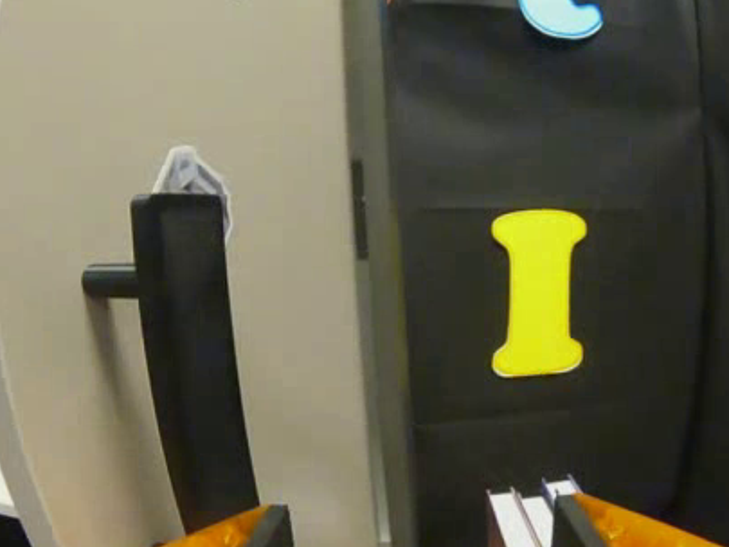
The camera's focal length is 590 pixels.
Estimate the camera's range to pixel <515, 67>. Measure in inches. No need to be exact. roughly 37 in
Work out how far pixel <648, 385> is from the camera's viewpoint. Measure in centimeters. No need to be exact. roughly 102 cm
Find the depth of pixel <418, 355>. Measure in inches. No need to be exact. roughly 38 in
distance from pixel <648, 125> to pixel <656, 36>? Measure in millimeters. roughly 218 mm
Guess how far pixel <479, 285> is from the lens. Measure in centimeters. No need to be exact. roughly 97 cm
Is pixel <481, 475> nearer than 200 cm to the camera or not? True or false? true
